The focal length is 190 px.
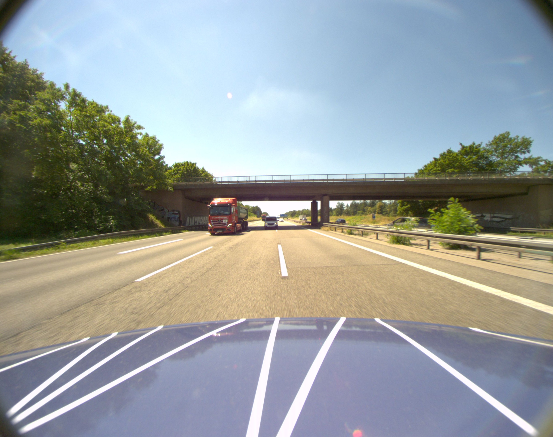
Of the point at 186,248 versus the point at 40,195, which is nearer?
the point at 186,248

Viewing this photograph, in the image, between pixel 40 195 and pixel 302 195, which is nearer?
pixel 40 195

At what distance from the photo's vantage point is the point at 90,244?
1260 centimetres

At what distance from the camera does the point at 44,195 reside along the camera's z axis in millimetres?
17221

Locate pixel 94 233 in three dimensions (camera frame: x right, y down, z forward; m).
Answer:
(-16.51, 1.20, 17.51)

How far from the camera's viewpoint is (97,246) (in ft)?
41.4

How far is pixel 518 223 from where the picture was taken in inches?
1016

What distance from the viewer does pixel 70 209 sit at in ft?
57.6

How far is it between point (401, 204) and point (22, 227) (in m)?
63.4

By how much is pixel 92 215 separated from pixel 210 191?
532 inches

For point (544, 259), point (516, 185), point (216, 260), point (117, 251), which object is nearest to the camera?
point (544, 259)

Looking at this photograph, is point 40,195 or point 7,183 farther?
point 40,195

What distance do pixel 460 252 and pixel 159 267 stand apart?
478 inches

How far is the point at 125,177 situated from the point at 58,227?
790 cm

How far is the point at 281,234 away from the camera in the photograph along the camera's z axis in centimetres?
1961

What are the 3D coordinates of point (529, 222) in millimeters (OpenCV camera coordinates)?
(32065, 180, 24704)

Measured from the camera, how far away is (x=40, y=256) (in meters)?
9.48

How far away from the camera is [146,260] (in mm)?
8233

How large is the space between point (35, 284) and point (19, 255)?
6.45 meters

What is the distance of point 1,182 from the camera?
47.2 feet

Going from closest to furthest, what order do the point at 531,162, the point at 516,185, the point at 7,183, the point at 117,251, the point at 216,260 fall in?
the point at 216,260 → the point at 117,251 → the point at 7,183 → the point at 516,185 → the point at 531,162

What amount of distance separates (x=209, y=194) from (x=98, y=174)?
43.5 ft

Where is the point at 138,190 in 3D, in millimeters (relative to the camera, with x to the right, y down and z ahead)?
(-18174, -3914, 25447)
